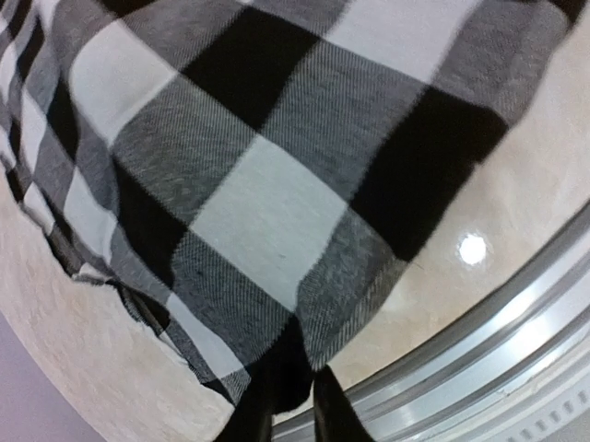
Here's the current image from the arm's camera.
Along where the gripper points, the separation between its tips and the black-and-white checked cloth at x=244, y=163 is 5.2 cm.
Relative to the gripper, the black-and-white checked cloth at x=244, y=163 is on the left.
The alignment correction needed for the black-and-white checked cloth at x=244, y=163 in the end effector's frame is 1.9 cm left and 5.6 cm up.
